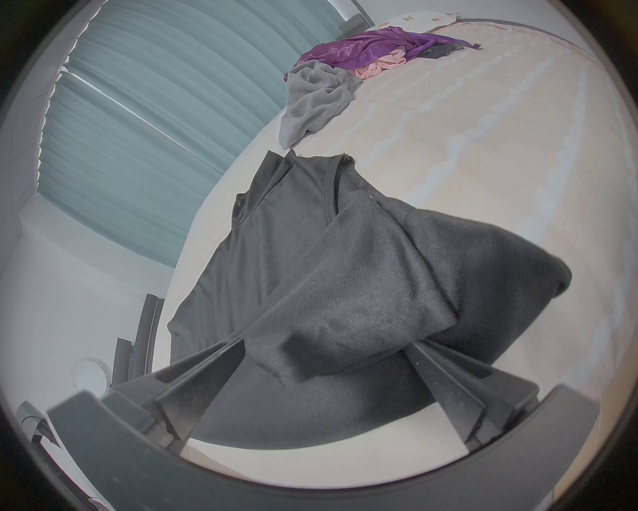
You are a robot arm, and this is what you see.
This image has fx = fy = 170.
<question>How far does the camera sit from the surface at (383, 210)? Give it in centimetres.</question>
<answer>10.3 cm</answer>
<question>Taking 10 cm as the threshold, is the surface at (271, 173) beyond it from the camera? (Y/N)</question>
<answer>Y</answer>
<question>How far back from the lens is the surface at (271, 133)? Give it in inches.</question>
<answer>21.8 in</answer>
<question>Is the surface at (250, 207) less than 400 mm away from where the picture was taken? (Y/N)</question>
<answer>Y</answer>
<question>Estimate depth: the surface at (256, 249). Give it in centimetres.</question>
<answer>22.4 cm</answer>
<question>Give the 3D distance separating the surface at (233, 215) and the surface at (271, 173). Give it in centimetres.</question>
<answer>12.1 cm</answer>
